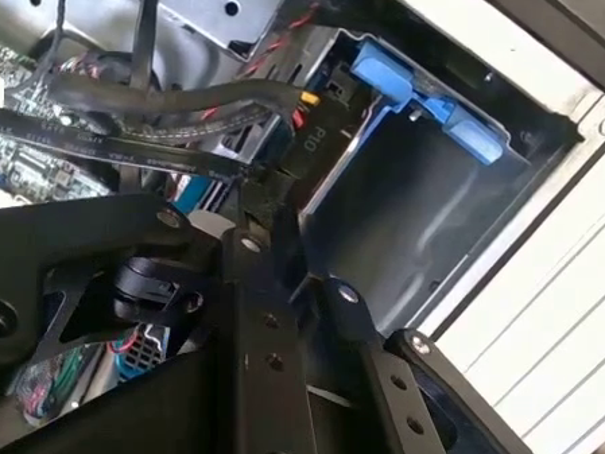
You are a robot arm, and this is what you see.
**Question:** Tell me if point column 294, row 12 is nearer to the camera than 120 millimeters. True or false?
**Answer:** false

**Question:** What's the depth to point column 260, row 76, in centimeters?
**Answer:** 19.8 centimeters

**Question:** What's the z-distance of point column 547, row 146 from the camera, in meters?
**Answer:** 0.153 meters

